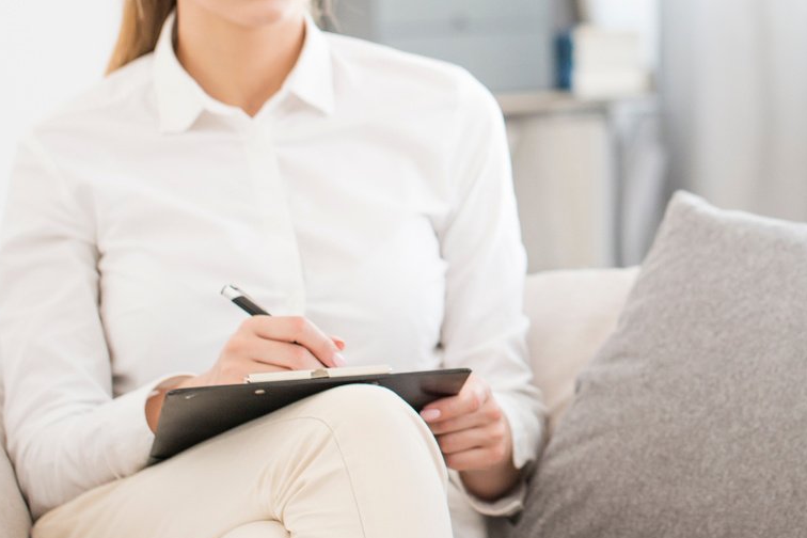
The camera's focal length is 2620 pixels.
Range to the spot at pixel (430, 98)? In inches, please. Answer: 114.2 in
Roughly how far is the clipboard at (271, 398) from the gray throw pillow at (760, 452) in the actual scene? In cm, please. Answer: 52.6 cm
